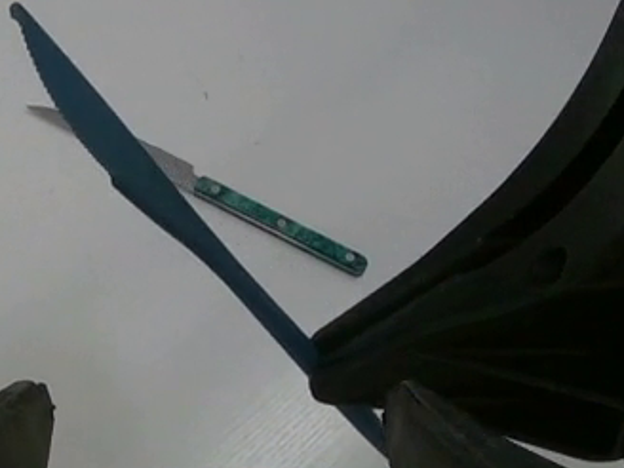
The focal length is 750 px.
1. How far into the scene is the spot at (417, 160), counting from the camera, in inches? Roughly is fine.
20 in.
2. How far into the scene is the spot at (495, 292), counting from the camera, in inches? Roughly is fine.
7 in.
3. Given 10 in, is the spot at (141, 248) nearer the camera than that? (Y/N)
N.
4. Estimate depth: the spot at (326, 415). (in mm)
400 mm.
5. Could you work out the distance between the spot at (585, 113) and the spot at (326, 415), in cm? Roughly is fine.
27 cm.
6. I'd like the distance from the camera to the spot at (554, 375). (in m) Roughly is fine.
0.18 m.
